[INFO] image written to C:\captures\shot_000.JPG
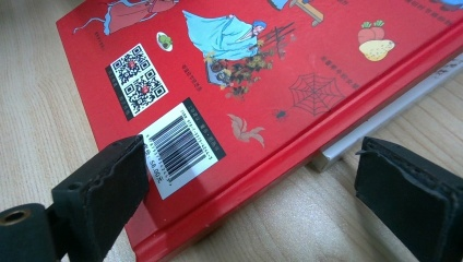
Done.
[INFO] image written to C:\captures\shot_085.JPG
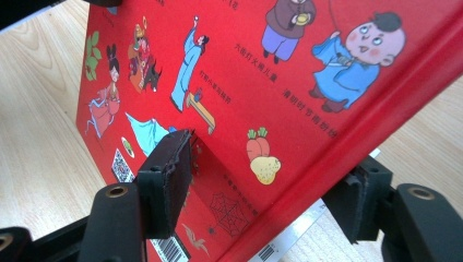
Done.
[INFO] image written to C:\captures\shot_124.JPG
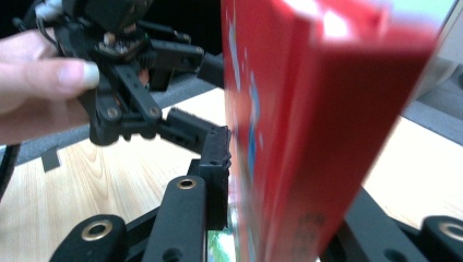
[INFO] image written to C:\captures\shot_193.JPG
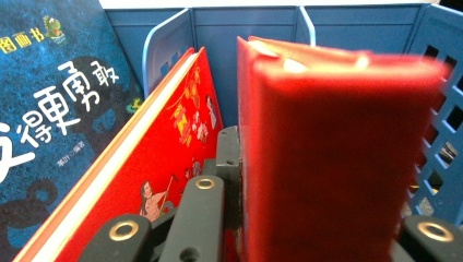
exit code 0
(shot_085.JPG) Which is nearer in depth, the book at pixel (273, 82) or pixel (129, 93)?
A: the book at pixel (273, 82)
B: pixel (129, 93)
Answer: A: the book at pixel (273, 82)
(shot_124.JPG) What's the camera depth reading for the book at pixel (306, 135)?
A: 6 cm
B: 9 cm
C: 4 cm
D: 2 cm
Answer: C: 4 cm
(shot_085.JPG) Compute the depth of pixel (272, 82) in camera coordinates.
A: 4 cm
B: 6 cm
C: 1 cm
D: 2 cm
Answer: B: 6 cm
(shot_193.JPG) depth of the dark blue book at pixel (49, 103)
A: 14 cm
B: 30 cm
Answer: A: 14 cm
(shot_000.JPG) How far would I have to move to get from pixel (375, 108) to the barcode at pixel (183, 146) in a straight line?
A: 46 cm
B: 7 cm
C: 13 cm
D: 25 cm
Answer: B: 7 cm
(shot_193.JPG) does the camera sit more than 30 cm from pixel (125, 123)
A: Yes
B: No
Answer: B: No
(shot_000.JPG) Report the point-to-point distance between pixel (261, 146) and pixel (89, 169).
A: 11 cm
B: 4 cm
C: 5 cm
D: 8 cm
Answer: C: 5 cm
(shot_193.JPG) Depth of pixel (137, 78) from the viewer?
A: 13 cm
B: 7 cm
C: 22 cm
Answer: C: 22 cm
